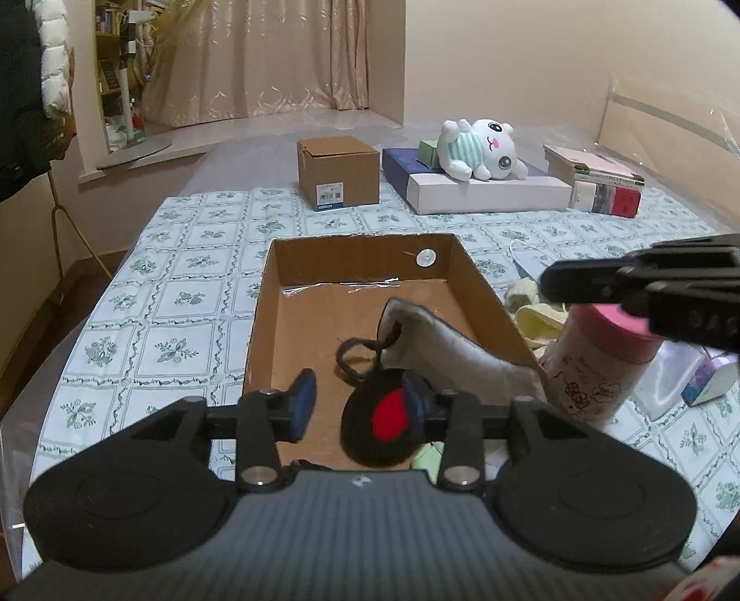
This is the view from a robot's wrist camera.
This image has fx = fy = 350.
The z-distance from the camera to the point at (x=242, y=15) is 1.435 m.
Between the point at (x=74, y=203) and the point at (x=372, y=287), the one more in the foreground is the point at (x=372, y=287).
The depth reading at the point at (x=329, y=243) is 0.388 m.
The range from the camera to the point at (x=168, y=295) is 0.393 m.
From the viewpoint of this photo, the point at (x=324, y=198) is 0.599 m away.
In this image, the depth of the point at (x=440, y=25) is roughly 1.095 m.
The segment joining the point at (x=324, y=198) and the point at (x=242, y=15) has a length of 1.779 m.
